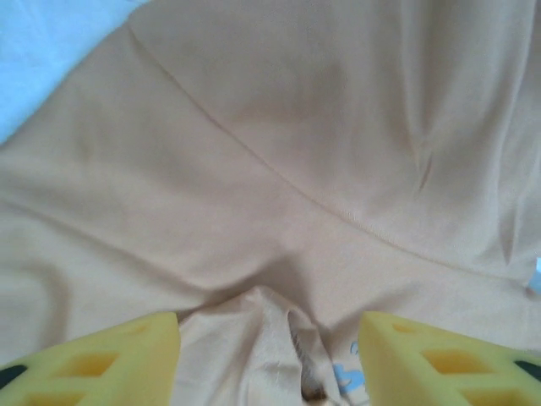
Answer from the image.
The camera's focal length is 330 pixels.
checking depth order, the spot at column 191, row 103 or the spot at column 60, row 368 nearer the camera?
spot at column 60, row 368

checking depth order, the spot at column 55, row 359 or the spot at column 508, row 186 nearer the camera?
spot at column 55, row 359

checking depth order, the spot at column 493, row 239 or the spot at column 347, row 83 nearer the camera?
spot at column 347, row 83

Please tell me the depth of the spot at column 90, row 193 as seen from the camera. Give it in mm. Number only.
124

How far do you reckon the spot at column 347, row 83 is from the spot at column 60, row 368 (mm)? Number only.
114

